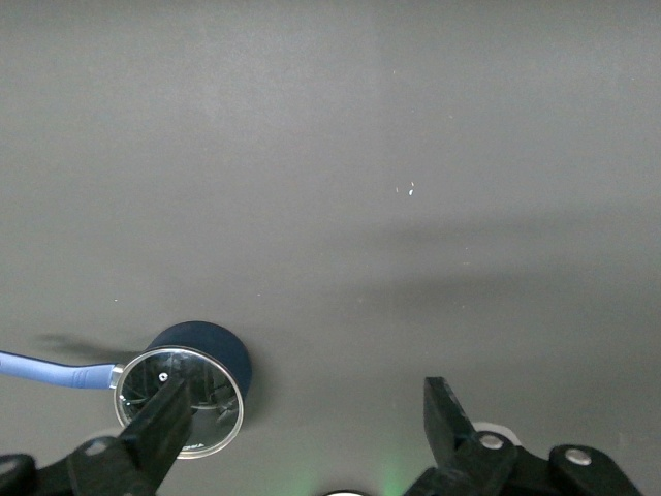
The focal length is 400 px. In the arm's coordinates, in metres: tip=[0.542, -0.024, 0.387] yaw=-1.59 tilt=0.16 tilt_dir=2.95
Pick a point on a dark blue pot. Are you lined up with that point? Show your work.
Dark blue pot: pixel (212, 341)
Going straight down, the gripper lands at: (334, 226)
Error right in the picture ≈ -0.171 m
Error up in the picture ≈ -0.152 m
Picture right, in the arm's axes = (cos(yaw), sin(yaw)) = (cos(-1.59), sin(-1.59)) = (-0.019, -1.000)
Picture up, in the arm's axes = (-sin(yaw), cos(yaw)) = (1.000, -0.019)
Move = error right × picture right + error up × picture up = -0.171 × (-0.019, -1.000) + (-0.152) × (1.000, -0.019) = (-0.149, 0.174) m
New position = tip + move = (0.542, -0.024) + (-0.149, 0.174) = (0.393, 0.150) m
Distance to move = √((-0.149)² + 0.174²) = 0.229 m
Lined up (within 0.02 m)? 0.229 ≥ 0.02, so no
